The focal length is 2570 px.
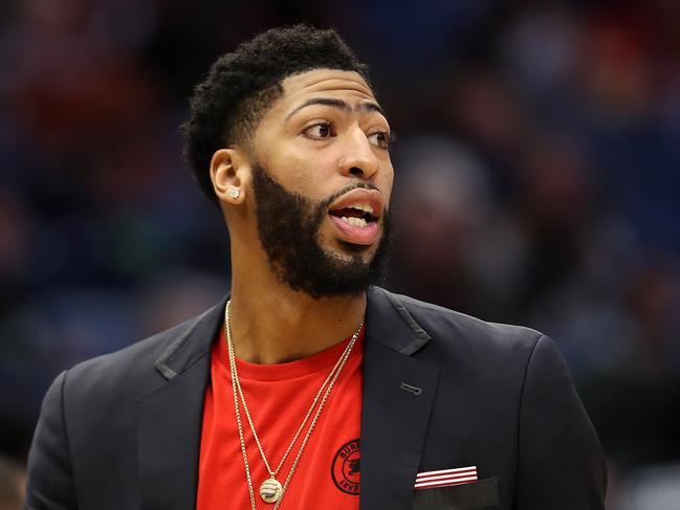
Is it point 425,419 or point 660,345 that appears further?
point 660,345

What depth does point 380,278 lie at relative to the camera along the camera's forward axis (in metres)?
6.41

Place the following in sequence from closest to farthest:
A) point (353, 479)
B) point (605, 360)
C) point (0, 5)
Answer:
point (353, 479)
point (605, 360)
point (0, 5)

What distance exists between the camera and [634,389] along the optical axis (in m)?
11.3

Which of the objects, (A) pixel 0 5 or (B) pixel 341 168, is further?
(A) pixel 0 5

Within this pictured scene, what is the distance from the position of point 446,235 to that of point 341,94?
6.33 m

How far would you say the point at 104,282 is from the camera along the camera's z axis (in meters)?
13.9

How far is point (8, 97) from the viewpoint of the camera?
15.1 m

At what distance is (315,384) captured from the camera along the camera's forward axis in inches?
253

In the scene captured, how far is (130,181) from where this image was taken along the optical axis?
14.7 meters

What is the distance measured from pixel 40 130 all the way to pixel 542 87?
328 cm

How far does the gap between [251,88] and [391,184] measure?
45 centimetres

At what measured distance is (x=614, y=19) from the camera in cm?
1711

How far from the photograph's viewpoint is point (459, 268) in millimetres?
12219

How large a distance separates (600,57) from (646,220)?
1606 mm

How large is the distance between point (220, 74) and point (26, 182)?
25.7 feet

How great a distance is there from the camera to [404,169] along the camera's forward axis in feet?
47.5

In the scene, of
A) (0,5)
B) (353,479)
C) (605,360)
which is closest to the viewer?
(353,479)

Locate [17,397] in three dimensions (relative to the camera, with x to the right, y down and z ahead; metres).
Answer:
(-1.53, 0.68, 12.17)

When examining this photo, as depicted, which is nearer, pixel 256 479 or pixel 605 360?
pixel 256 479

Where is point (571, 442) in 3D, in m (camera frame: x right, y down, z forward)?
(0.54, 0.43, 5.95)

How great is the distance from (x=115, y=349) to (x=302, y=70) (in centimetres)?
647

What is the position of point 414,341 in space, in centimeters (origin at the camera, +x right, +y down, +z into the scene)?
(18, 22, 638)
